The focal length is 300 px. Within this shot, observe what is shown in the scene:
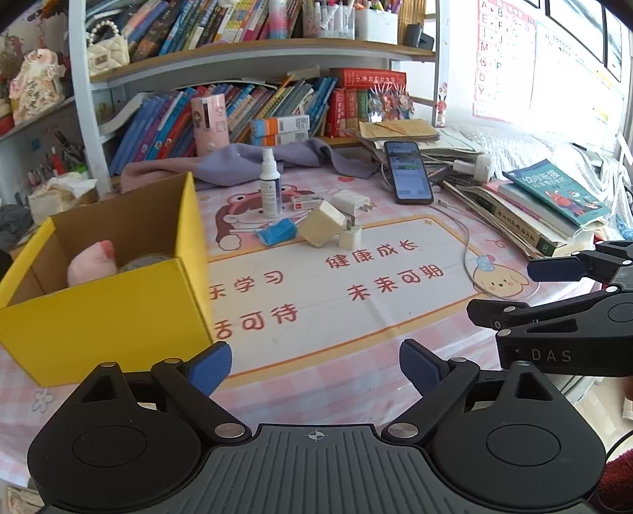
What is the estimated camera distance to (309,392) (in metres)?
0.242

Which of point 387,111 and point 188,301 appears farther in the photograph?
point 387,111

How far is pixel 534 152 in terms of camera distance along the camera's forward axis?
3.292 feet

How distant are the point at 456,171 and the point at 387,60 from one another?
63.1cm

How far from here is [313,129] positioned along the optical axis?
0.755 m

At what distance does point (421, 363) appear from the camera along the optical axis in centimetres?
11.3

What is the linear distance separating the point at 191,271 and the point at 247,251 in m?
0.182

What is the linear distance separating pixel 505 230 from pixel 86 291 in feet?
1.847

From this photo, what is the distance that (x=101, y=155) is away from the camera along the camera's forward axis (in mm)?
527

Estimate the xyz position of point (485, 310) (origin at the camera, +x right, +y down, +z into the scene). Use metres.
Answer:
(0.101, 0.023, 0.158)

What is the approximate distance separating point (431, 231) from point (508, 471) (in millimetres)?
445

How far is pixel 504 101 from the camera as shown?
1057mm

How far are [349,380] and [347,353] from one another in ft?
0.095

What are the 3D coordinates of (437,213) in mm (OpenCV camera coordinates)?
(216, -108, 498)

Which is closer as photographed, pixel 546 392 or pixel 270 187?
pixel 546 392

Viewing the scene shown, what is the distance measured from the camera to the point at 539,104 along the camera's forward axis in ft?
3.616

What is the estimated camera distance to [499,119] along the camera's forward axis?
1110 millimetres

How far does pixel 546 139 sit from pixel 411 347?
177.1cm

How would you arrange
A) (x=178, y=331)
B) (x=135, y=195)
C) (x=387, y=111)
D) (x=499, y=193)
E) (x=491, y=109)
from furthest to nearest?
(x=491, y=109) → (x=387, y=111) → (x=499, y=193) → (x=135, y=195) → (x=178, y=331)

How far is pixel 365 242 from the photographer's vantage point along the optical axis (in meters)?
0.420

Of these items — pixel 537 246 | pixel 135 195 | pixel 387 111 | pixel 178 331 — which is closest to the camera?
pixel 178 331

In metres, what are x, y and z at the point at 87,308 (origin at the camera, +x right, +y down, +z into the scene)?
(-0.184, 0.028, 0.181)

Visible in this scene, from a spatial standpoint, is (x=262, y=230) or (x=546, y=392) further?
(x=262, y=230)
